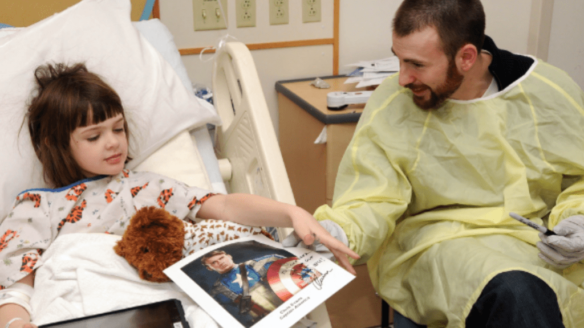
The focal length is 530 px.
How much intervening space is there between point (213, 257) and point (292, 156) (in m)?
1.09

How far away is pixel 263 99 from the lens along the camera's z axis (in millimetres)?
1394

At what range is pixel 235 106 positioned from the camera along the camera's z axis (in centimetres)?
157

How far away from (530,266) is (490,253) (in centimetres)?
9

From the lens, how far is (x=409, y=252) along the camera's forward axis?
129 cm

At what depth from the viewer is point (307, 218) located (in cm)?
104

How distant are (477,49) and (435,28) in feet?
0.45

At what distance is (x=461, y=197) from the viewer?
128 cm

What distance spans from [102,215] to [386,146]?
0.67 m

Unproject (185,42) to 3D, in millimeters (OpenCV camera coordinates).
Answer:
(-398, -451, 1982)

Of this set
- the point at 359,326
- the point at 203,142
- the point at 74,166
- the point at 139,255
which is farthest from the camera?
the point at 359,326

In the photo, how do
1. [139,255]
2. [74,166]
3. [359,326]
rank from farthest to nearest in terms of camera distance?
[359,326]
[74,166]
[139,255]

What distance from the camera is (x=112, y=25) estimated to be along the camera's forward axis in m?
1.45

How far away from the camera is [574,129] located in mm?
1268

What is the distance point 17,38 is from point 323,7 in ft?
3.78

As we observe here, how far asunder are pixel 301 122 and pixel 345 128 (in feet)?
1.06

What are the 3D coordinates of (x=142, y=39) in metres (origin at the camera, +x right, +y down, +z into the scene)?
(-0.42, -0.35, 1.50)

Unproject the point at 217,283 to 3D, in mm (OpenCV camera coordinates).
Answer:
(-133, 215, 952)

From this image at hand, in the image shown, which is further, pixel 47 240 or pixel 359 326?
pixel 359 326

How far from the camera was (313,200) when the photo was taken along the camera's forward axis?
191 centimetres

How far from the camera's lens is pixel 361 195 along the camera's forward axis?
1236 mm

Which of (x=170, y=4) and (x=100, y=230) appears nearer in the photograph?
(x=100, y=230)
